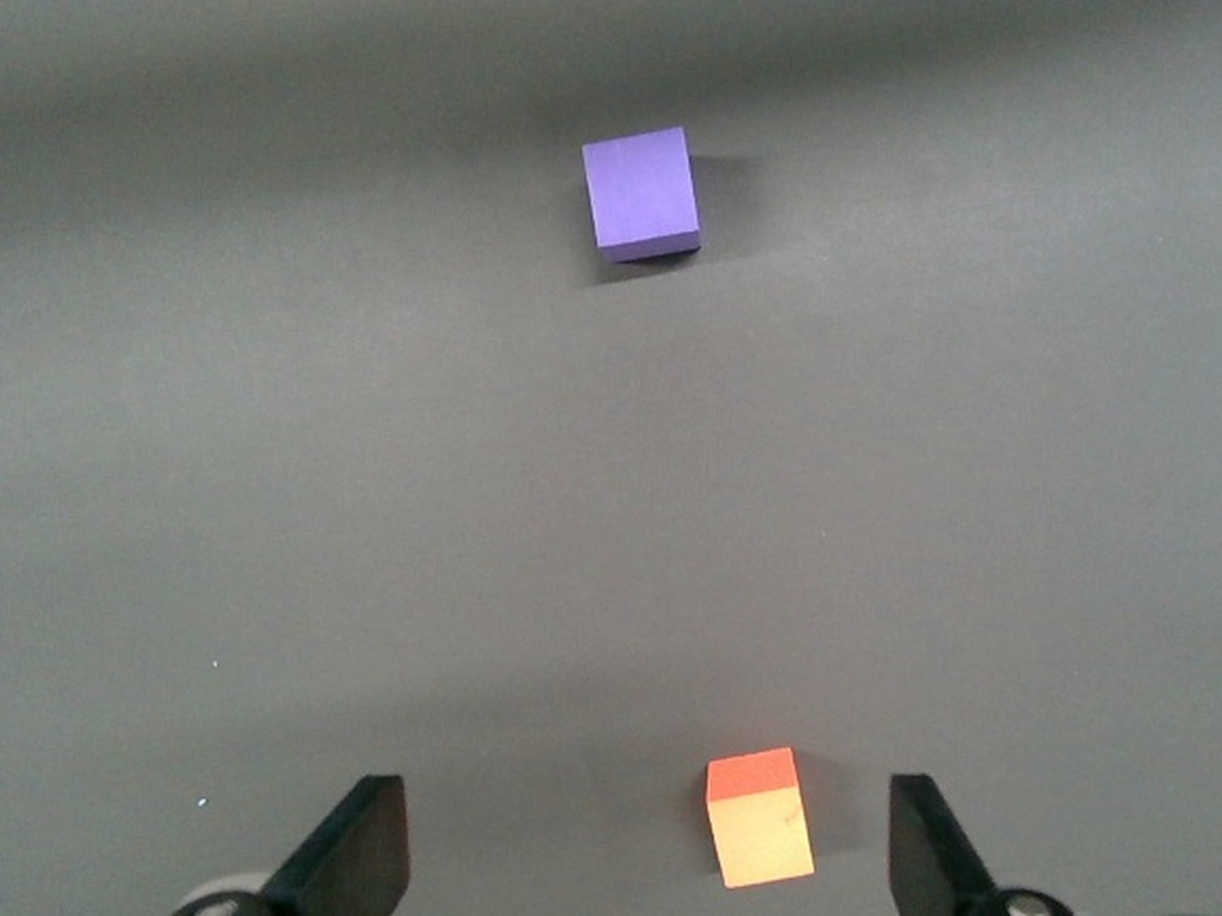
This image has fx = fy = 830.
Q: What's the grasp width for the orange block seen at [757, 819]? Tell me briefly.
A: The width of the orange block seen at [757, 819] is 6 cm.
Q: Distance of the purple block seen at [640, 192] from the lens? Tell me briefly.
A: The estimated depth of the purple block seen at [640, 192] from the camera is 49 cm.
